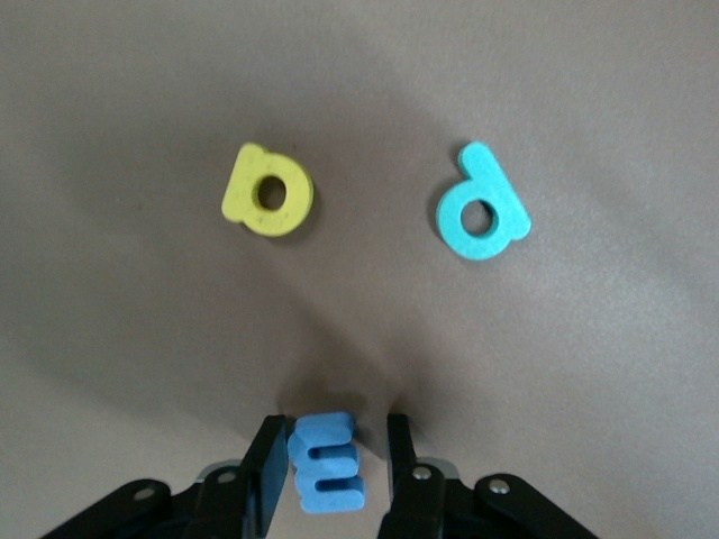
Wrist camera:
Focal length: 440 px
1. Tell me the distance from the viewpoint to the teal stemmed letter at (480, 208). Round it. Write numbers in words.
Five inches.
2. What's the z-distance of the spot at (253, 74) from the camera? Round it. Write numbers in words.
Five inches.
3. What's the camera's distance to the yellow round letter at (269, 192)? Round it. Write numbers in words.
Five inches.
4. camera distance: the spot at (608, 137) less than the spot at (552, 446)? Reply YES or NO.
YES.
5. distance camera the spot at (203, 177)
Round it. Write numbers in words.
Five inches.
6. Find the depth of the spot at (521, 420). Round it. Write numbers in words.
Six inches.
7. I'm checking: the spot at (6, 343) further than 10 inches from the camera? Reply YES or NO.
NO.
